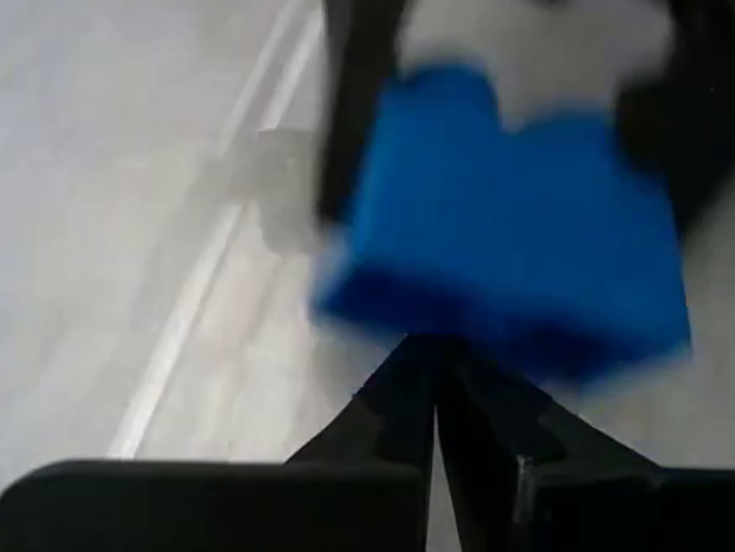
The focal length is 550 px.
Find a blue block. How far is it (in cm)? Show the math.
Location: (515, 249)
Edge pixels: (361, 178), (682, 284)
Span in the image = sqrt((682 - 361)^2 + (284 - 178)^2) = 338 px
Actual span: about 5.9 cm
Distance = focal length * actual span / span in the image = 550 * 5.9 / 338 = 9.6 cm
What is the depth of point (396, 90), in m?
0.104
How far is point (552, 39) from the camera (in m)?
0.184
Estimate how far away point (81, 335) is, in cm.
12.5
